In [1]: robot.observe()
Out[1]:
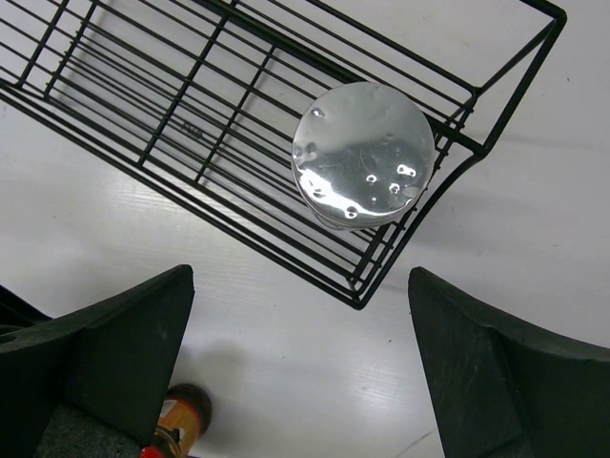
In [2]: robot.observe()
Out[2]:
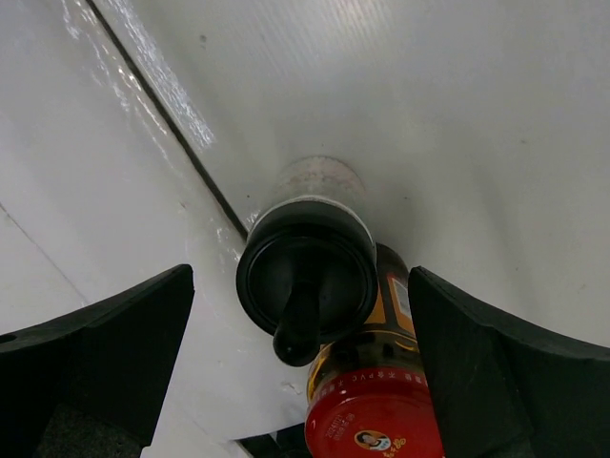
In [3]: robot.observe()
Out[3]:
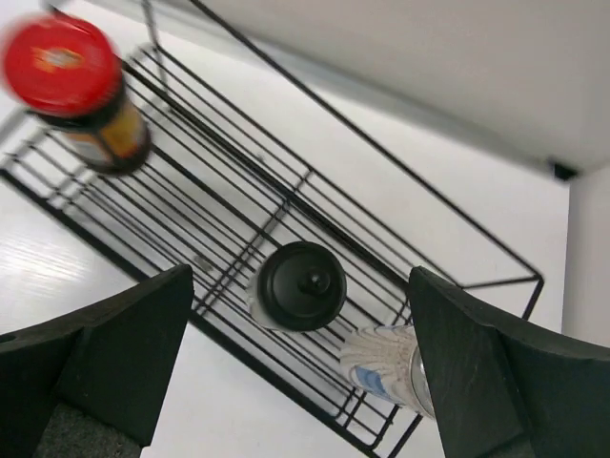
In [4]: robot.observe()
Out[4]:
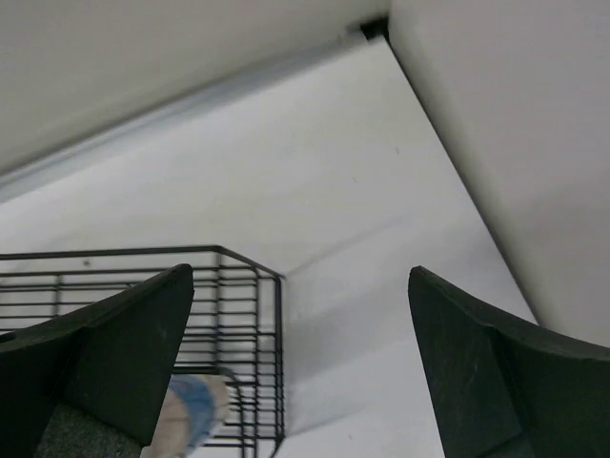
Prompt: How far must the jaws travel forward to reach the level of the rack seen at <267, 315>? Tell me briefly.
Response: The gripper's remaining advance to be level with the rack seen at <267, 315> is 6 inches.

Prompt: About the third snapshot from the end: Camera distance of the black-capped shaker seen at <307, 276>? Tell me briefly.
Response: The distance from the camera to the black-capped shaker seen at <307, 276> is 6 inches.

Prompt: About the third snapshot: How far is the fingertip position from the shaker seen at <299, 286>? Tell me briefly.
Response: The straight-line distance between the gripper tips and the shaker seen at <299, 286> is 4 inches.

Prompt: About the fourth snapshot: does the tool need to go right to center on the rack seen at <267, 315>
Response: Nope

